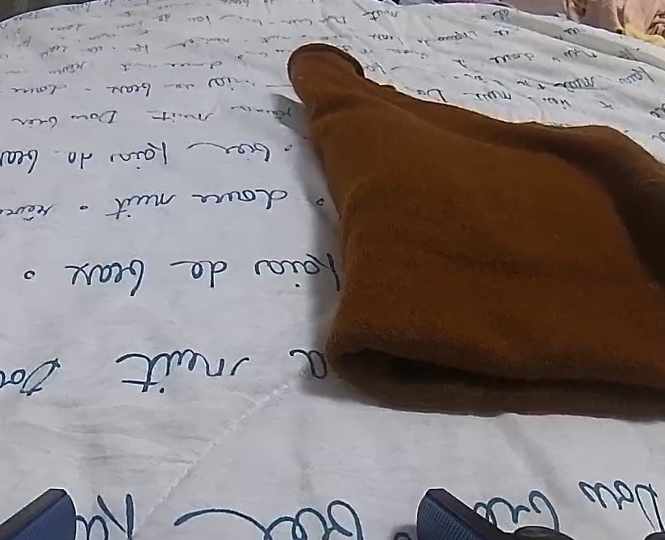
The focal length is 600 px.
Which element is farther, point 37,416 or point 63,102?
point 63,102

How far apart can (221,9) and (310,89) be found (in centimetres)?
40.6

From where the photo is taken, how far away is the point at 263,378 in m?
0.20

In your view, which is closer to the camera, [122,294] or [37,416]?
[37,416]

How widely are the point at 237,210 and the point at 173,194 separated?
4.0cm

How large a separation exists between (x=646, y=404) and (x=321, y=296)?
134mm

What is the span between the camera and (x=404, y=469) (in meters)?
0.17

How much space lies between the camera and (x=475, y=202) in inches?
9.58

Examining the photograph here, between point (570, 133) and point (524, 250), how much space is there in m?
0.14

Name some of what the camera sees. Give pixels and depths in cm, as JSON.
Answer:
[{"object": "brown knit garment", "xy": [537, 253], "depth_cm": 22.7}]

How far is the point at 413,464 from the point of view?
0.17 metres

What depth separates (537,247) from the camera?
9.06 inches

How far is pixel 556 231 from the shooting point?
0.24m

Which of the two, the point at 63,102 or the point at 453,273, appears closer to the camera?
the point at 453,273

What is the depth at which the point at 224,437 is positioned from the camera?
0.576 feet

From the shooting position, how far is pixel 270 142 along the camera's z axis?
1.232 feet

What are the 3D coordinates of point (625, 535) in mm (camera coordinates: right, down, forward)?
(92, 76, 155)

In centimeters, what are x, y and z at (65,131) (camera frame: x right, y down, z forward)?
(-17.8, -9.9, 37.8)
